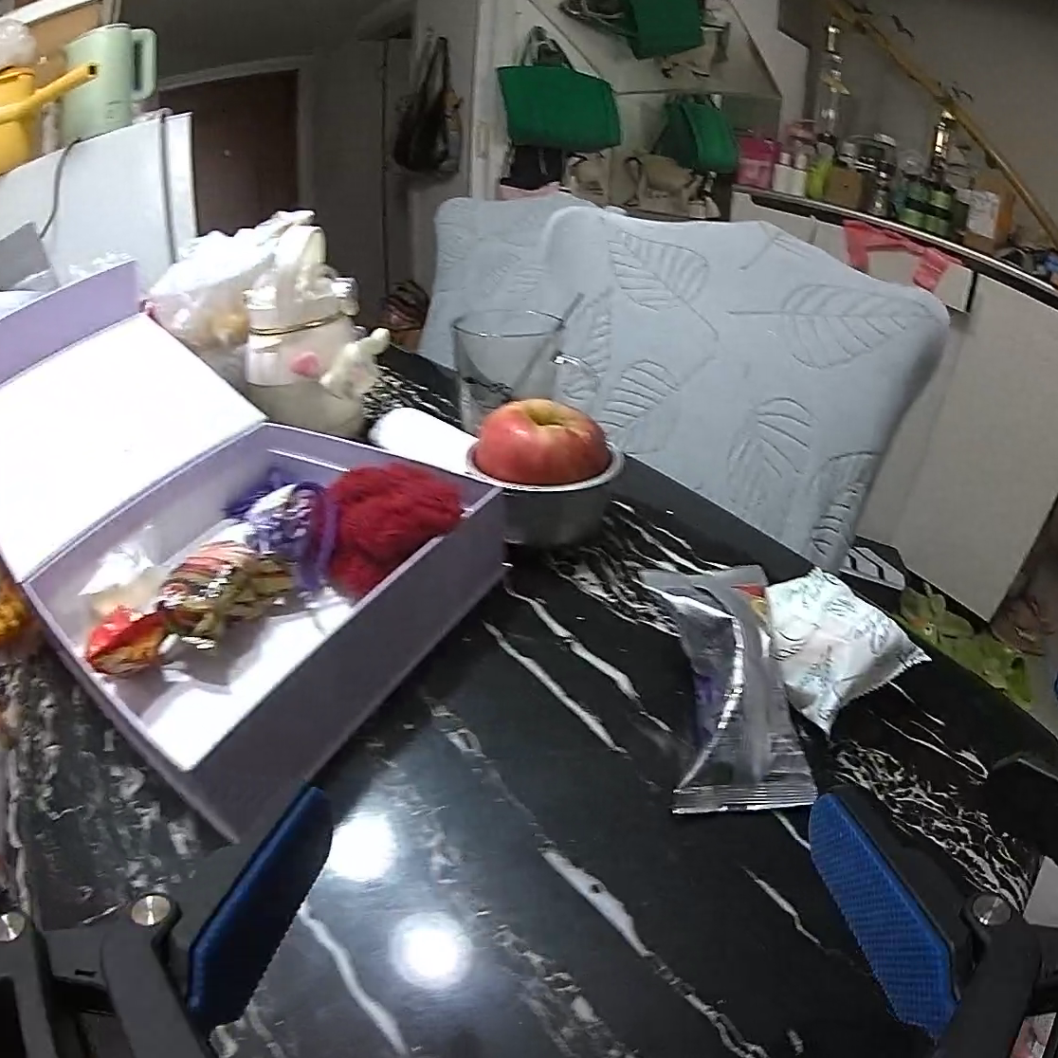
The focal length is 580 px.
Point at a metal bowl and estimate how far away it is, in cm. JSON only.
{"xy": [544, 517], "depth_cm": 33.7}
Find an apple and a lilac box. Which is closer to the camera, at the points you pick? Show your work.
Apple: at (528, 439), depth ≈ 32.0 cm
Lilac box: at (244, 721), depth ≈ 19.3 cm
Comparison: 19.3 < 32.0
Closer to the camera: lilac box
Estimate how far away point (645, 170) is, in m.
1.915
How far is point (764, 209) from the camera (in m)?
1.344
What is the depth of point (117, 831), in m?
0.202
